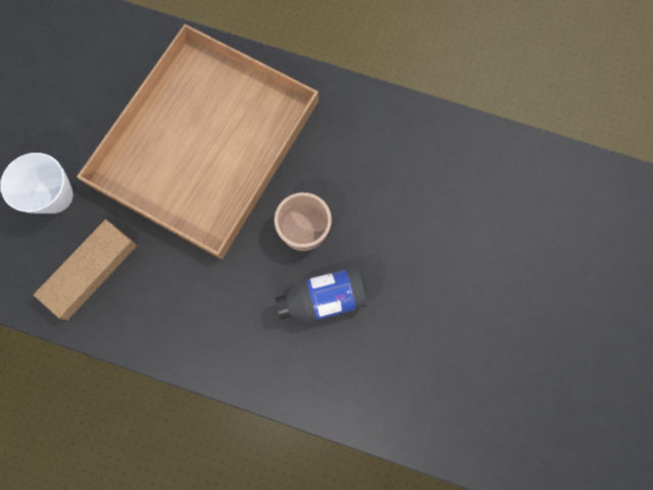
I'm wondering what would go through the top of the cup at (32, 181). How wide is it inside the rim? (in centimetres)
8.0
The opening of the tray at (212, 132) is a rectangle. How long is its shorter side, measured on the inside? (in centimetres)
22.4
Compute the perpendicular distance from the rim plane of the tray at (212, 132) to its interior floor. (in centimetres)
2.7
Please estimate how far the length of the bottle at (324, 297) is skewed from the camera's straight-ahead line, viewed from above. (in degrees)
71
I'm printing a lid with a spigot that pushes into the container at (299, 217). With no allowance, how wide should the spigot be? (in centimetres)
6.8
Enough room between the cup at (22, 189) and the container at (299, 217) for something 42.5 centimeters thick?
No
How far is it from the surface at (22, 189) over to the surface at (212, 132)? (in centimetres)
27.5
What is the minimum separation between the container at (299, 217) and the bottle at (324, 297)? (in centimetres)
4.2
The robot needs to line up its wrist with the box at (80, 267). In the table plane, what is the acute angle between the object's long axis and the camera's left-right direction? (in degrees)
51
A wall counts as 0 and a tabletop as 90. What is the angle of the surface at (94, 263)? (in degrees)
90
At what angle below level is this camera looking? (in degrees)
77
